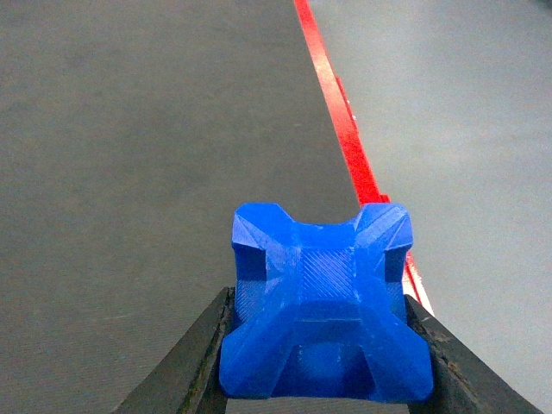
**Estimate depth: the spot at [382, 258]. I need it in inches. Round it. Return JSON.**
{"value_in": 3}

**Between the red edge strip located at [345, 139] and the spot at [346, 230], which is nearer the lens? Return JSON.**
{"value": "spot at [346, 230]"}

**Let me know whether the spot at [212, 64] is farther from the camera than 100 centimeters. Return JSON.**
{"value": false}

